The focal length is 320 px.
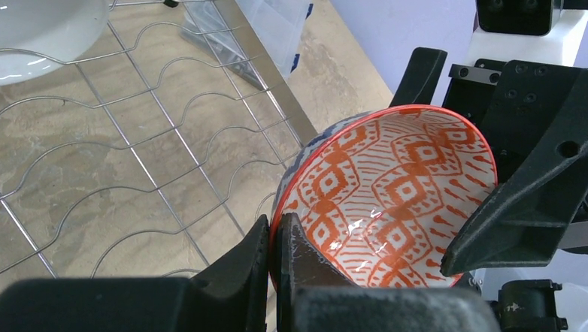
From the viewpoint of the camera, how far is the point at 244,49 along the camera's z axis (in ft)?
1.154

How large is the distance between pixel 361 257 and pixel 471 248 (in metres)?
0.061

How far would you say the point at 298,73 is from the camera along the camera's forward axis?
477 mm

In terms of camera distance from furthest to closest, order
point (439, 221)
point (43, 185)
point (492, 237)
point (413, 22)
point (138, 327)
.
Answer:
point (413, 22)
point (43, 185)
point (439, 221)
point (492, 237)
point (138, 327)

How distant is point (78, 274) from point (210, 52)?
0.265 metres

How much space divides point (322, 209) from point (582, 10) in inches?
7.06

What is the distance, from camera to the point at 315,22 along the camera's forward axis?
1.803ft

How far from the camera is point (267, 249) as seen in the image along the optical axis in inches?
3.97

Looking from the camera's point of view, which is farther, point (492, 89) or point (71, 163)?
point (71, 163)

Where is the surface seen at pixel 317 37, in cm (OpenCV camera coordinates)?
(4.0, -21.4, 53.8)

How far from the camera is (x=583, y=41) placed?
461 mm

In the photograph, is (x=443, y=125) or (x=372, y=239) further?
(x=372, y=239)

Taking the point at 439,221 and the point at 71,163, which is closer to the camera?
the point at 439,221

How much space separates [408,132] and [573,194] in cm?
7.5

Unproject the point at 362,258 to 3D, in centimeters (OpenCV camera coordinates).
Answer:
(4.0, 5.4, 18.9)

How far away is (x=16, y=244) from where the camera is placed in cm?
22.6

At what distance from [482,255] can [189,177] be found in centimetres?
25.7

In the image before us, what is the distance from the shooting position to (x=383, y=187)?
7.34 inches

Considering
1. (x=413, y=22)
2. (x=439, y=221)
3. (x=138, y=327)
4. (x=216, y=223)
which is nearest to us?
(x=138, y=327)

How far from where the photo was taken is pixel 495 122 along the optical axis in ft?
0.564

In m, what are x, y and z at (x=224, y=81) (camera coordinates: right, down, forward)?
(-0.083, -0.101, 0.387)

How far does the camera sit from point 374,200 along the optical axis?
7.42 inches

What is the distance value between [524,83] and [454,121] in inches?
2.17
